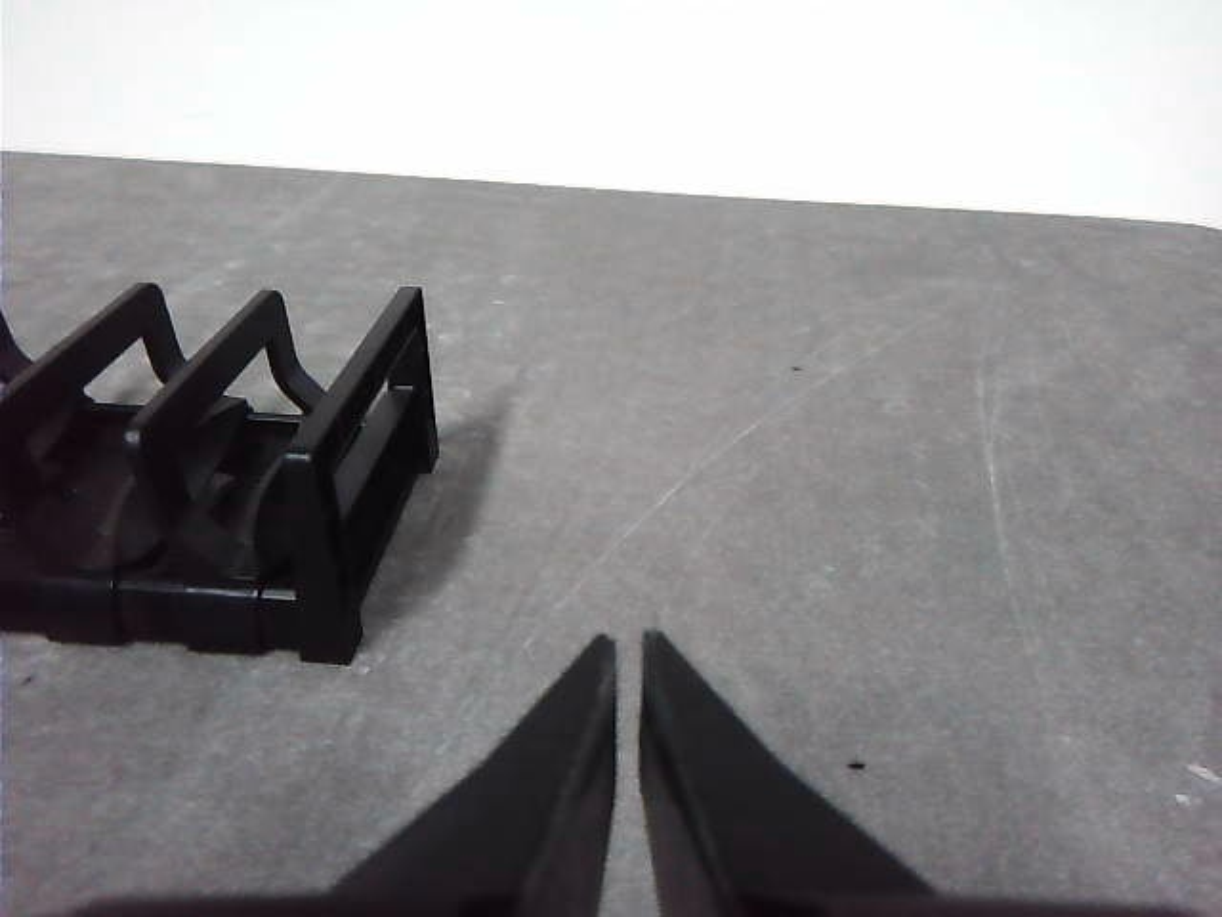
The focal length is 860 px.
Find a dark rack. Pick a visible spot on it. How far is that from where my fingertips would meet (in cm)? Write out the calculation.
Where the fingertips would meet: at (633, 662), depth ≈ 12.3 cm
Dark rack: at (188, 516), depth ≈ 25.9 cm
Ahead = object depth − fingertip depth = 25.9 − 12.3 = 13.6 cm
Right of the fingertips ≈ -13.2 cm
Down from the fingertips ≈ -1.1 cm
Straight-line distance = √(ahead² + right² + down²) = √(13.6² + (-13.2)² + (-1.1)²) = 19.0 cm
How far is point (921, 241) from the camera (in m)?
0.634
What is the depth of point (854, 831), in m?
0.074
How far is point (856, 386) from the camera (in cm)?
44.6
